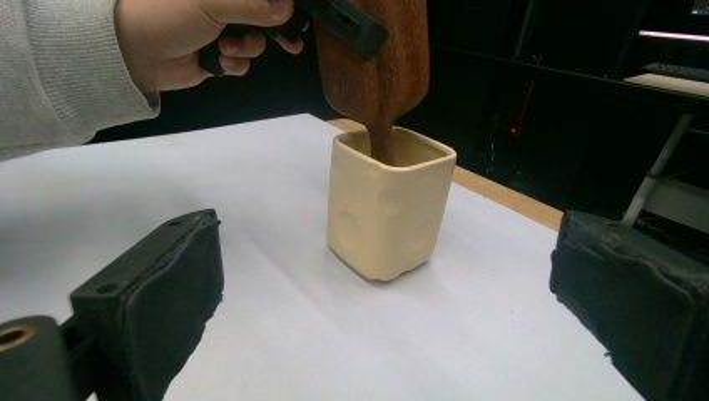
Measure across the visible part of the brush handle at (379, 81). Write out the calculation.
Actual size ≈ 8.4 cm
Opposite edges: (321, 81), (428, 81)
Apparent size = 428 − 321 = 107 px
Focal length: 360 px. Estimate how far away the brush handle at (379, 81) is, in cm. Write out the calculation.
Distance from the camera = focal length × actual size ÷ apparent size = 360 × 8.4 ÷ 107 = 28.3 cm
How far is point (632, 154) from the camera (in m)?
1.435
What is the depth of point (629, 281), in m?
0.068
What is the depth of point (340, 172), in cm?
29.1
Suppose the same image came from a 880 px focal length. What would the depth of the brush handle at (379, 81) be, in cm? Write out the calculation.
Distance from the camera = focal length × actual size ÷ apparent size = 880 × 8.4 ÷ 107 = 69.1 cm
